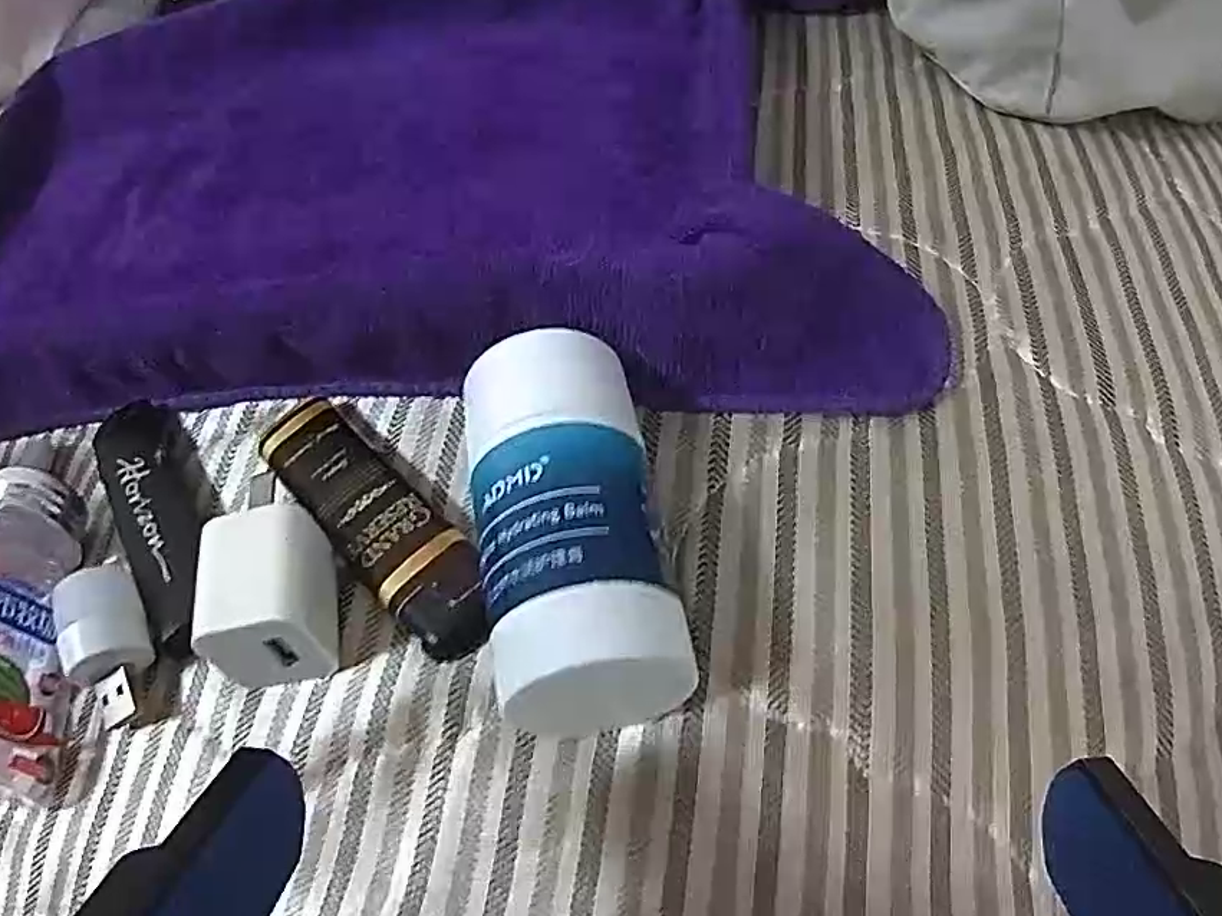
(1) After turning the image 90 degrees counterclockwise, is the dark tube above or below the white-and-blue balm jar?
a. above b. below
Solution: b
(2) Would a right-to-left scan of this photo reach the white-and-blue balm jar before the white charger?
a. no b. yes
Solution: b
